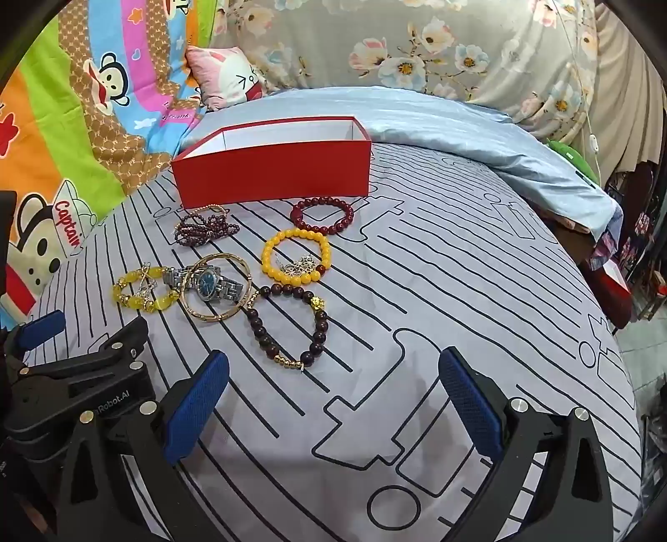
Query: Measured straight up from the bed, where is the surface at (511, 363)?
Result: 0.0 cm
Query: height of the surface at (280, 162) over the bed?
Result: 4.5 cm
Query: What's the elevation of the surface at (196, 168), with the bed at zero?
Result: 5.2 cm
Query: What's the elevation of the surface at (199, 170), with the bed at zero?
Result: 4.8 cm
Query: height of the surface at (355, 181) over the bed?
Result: 1.9 cm
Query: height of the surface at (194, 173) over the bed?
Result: 4.6 cm
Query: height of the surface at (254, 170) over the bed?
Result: 3.8 cm
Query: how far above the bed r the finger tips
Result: 1.6 cm
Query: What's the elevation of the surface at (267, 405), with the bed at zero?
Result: 0.0 cm
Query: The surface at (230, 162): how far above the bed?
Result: 5.1 cm
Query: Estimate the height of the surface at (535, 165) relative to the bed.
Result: 2.3 cm
